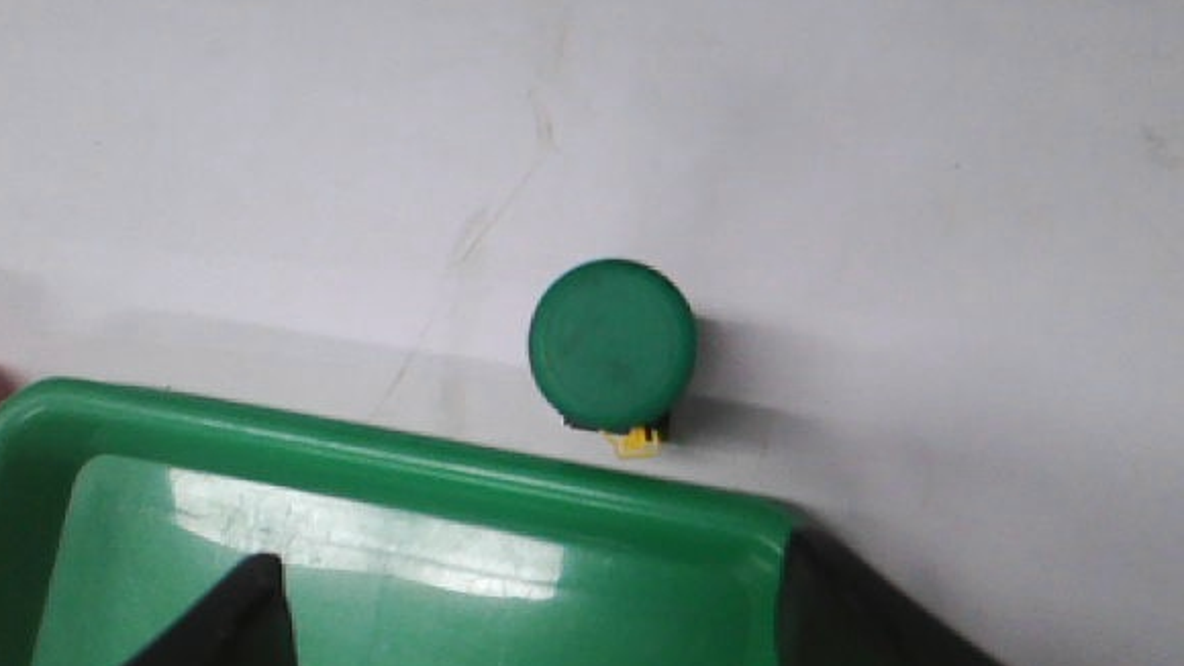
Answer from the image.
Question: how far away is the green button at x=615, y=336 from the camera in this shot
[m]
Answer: 0.224 meters

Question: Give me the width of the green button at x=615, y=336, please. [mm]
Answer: 37 millimeters

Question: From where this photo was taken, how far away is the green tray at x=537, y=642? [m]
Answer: 0.291 meters

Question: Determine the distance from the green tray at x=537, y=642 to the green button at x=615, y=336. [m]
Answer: 0.111 meters

